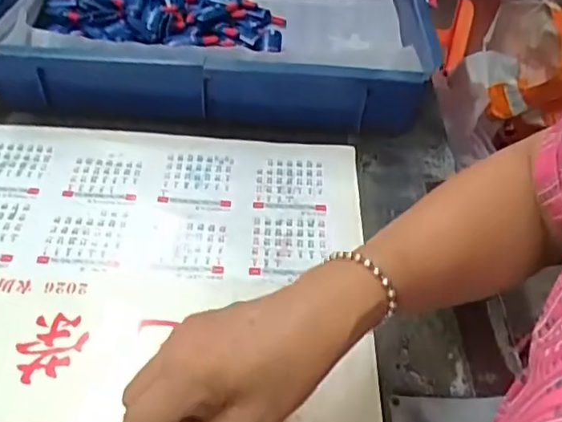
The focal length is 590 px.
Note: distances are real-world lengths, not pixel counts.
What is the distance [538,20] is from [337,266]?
110.4 centimetres

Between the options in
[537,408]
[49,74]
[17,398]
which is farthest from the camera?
[49,74]

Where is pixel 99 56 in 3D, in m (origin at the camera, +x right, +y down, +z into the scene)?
(-0.157, -0.133, 0.503)

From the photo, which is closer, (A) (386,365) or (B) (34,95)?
(A) (386,365)

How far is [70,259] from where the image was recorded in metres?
0.450

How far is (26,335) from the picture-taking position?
40.4cm

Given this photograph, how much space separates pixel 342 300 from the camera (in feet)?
1.038

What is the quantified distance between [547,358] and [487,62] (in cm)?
103.3

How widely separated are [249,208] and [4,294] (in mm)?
202

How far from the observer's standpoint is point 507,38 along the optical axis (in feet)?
4.126

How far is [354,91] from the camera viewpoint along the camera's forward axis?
525 mm

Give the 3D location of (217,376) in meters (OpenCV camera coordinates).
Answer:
(-0.031, 0.080, 0.284)

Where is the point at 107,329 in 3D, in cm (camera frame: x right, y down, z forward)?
(-12.3, 8.4, 41.3)

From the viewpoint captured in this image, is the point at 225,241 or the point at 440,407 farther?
the point at 225,241

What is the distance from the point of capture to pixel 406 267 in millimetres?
348

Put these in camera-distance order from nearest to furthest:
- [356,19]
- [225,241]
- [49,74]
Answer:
[225,241], [49,74], [356,19]

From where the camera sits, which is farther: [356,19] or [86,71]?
[356,19]

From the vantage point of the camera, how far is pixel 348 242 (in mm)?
473

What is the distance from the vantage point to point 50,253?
17.84 inches

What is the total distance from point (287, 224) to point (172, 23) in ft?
0.942

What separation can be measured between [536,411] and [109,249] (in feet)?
1.052

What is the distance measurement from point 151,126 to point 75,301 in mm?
189

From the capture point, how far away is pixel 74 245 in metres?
0.460
